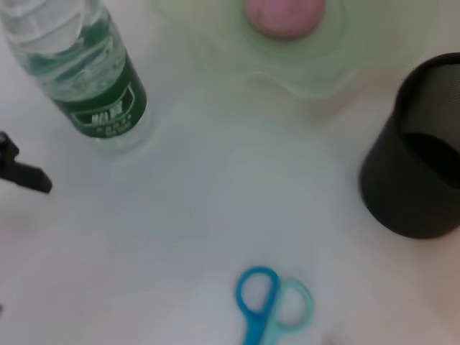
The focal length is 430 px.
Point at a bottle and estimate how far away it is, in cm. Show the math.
Location: (86, 65)
Opposite edges: (35, 81), (120, 36)
Size in the image = sqrt((120 - 35)^2 + (81 - 36)^2) = 96 px
True size ≈ 5.6 cm
Depth = focal length * true size / size in the image = 430 * 5.6 / 96 = 25.1 cm
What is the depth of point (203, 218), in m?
0.320
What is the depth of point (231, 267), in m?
0.306
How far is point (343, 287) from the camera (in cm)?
29.8
